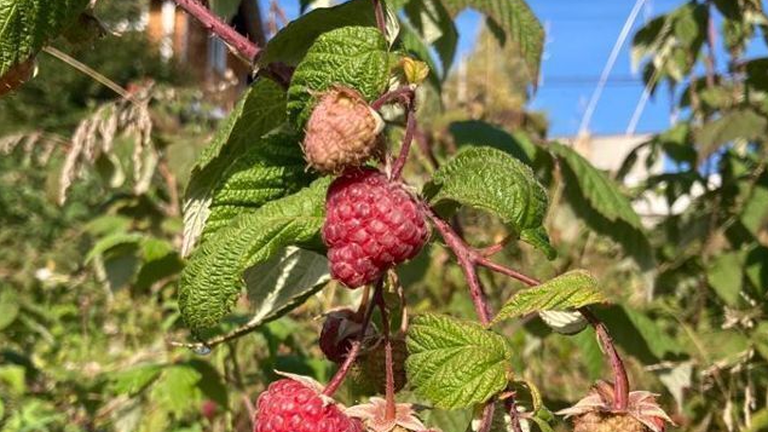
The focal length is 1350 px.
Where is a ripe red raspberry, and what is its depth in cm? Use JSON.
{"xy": [370, 226], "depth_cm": 23.1}
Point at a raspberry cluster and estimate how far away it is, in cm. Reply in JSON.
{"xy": [396, 430], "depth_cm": 25.3}
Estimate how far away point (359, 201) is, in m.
0.233
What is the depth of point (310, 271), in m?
0.285
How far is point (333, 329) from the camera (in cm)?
28.0
